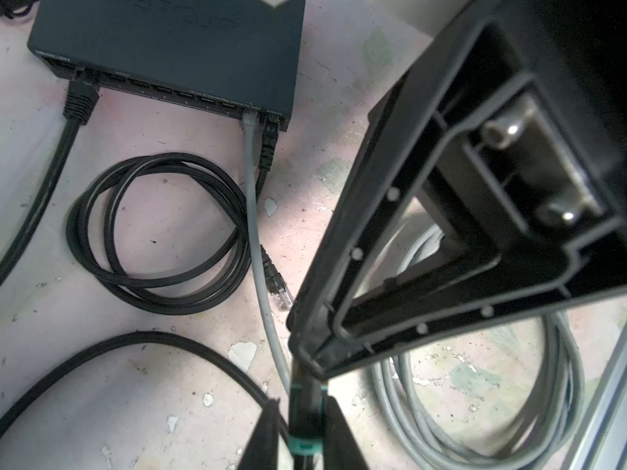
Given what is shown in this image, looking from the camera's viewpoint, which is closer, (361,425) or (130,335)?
(130,335)

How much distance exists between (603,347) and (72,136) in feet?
1.527

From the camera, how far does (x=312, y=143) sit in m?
0.218

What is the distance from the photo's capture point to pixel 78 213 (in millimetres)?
155

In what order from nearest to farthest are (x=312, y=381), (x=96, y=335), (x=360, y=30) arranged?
(x=312, y=381)
(x=96, y=335)
(x=360, y=30)

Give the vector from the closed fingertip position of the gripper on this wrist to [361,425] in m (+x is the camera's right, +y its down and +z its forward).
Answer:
(0.040, 0.070, 0.092)

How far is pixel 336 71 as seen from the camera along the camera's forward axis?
0.240 m

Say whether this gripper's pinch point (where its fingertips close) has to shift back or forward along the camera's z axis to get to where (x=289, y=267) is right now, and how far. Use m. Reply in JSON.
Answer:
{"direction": "forward", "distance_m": 0.102}

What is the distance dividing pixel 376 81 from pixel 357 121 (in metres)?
0.044

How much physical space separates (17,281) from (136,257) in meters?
0.065

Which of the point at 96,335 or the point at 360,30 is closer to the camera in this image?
the point at 96,335

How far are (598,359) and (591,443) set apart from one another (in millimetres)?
69

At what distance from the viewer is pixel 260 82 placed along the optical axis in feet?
0.613

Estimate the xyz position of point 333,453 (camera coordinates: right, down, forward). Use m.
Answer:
(0.005, 0.053, 0.065)

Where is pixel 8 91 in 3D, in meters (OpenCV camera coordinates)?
(-0.198, -0.087, 0.166)

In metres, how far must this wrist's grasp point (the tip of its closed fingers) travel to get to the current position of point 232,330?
0.096

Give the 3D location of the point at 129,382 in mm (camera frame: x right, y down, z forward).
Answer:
(-113, 85, 151)

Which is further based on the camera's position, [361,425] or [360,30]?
[360,30]

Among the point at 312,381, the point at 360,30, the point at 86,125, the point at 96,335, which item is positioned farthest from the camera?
the point at 360,30

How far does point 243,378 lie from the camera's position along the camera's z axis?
6.49 inches

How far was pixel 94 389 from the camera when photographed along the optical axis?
14.5 cm

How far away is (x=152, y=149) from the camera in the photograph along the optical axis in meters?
0.183

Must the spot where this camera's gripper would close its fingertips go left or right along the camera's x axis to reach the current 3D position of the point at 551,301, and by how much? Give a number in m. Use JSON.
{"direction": "right", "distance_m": 0.054}

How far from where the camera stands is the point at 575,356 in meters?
0.222

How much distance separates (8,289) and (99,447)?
103 millimetres

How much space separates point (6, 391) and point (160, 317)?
0.086 metres

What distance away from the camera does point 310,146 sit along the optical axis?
0.713 feet
